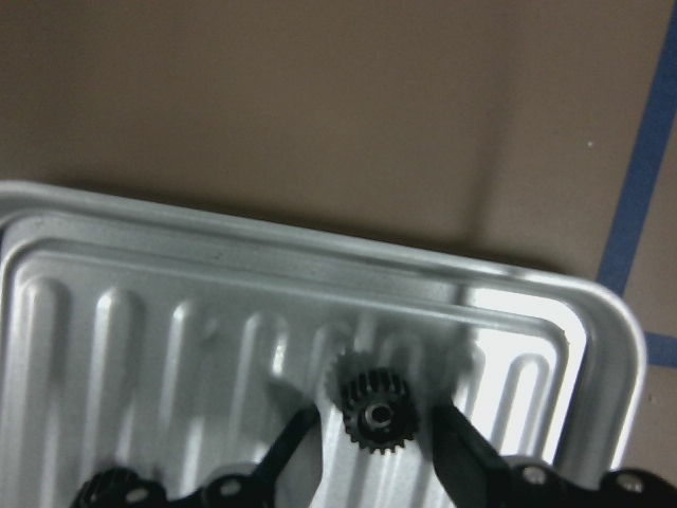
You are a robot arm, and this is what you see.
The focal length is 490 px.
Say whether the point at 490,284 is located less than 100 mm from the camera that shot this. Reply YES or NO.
NO.
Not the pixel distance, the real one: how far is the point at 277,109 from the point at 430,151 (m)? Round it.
Roughly 0.04 m in a straight line.
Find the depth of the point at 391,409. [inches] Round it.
I'd say 5 in.
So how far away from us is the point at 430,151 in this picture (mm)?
About 138 mm from the camera.
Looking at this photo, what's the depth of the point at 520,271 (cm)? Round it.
It's roughly 14 cm from the lens.
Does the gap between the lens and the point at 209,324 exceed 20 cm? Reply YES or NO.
NO.
